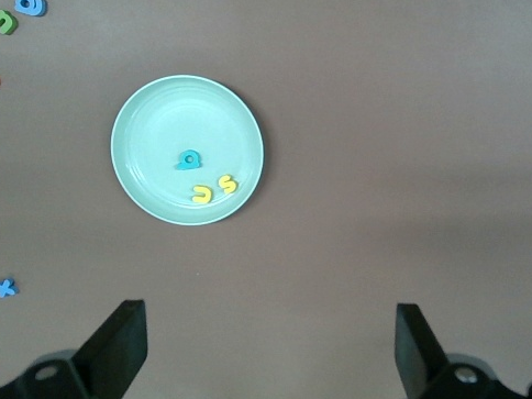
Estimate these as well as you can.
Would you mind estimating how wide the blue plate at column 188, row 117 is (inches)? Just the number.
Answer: 7.7
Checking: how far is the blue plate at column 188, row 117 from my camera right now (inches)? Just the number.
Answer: 22.2
